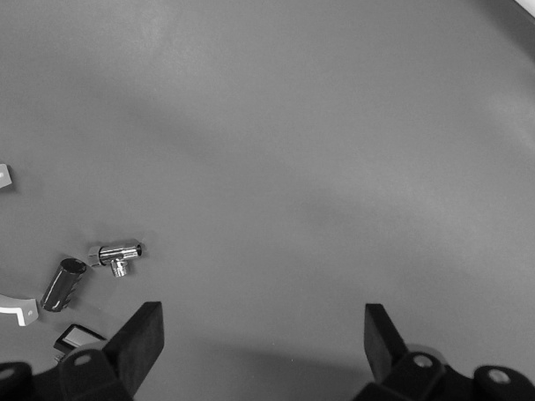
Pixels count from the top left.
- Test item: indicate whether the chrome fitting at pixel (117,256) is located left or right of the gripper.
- left
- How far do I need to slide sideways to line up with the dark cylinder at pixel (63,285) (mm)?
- 257 millimetres to the left
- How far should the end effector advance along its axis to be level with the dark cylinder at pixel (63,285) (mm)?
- 240 millimetres
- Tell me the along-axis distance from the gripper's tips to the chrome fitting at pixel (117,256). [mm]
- 243 millimetres
